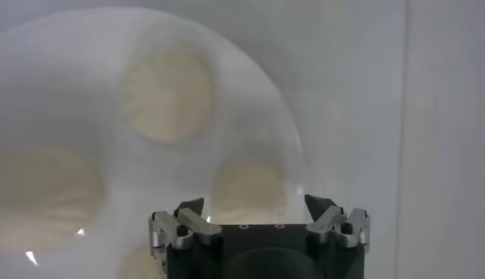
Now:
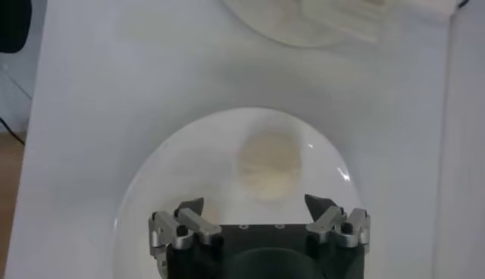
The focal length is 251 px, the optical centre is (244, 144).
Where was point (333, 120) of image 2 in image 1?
[265, 40]
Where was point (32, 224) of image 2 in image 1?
out of view
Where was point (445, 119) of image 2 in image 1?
[407, 46]
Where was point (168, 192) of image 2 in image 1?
[6, 132]
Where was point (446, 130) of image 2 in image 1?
[409, 59]
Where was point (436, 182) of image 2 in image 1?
[398, 121]
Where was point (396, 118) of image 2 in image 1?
[348, 42]
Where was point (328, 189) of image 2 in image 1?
[259, 128]
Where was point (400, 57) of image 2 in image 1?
out of view
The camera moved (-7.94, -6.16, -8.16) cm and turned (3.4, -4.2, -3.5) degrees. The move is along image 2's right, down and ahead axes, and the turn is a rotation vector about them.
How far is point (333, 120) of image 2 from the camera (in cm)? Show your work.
In image 1: (265, 40)
Lens distortion: small
Without the rotation = (265, 40) rotated by (-3.4, 4.2, 3.5) degrees = (289, 58)
Disparity in y = 58 - 120 = -62 px
Pixels from centre = 58 - 144 = -86 px
Depth = (focal length * move down - pixels from centre * move ahead) / disparity = (251 * (-6.16) - (-86) * (-8.16)) / (-62) = (-1546.16 - 701.76) / (-62) = -2247.92 / (-62) = 36.3 cm
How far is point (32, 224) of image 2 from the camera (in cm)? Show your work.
In image 1: out of view, so can't triangulate
Depth by eye ~ 24.9 cm
